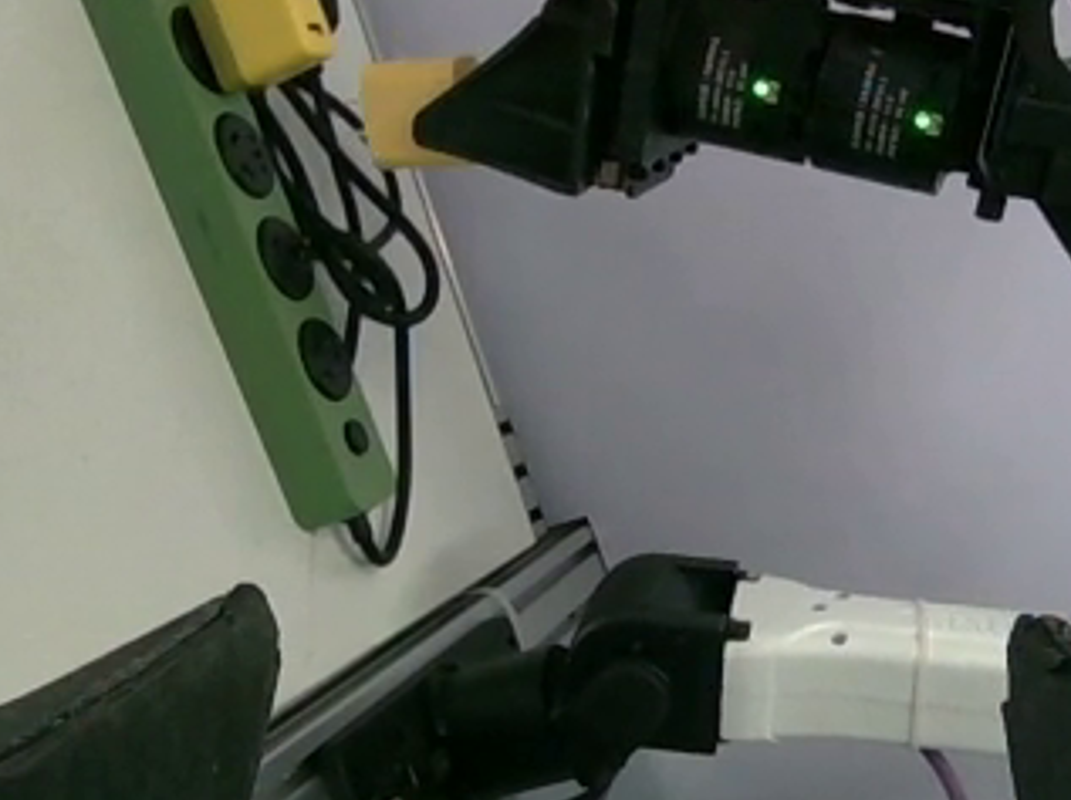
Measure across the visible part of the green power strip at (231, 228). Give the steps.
Physical size ≈ 4.3 cm
Edges: (185, 247), (282, 208)
Size in pixels = √((282 - 185)² + (247 - 208)²) = 105 px
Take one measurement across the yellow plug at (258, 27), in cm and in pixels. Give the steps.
Physical size ≈ 4.8 cm
Edges: (208, 48), (318, 3)
Size in pixels = √((318 - 208)² + (48 - 3)²) = 119 px
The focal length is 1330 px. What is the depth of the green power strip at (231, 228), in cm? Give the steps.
Distance from the camera = focal length · physical size / size in pixels = 1330 · 4.3 / 105 = 54.5 cm
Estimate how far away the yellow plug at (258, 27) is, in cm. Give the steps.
Distance from the camera = focal length · physical size / size in pixels = 1330 · 4.8 / 119 = 53.6 cm
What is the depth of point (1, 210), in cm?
44.0
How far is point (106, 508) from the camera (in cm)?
45.0
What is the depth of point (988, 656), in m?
0.530
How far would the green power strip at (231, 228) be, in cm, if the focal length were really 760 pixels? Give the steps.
Distance from the camera = focal length · physical size / size in pixels = 760 · 4.3 / 105 = 31.1 cm
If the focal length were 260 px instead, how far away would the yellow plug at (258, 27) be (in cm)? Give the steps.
Distance from the camera = focal length · physical size / size in pixels = 260 · 4.8 / 119 = 10.5 cm
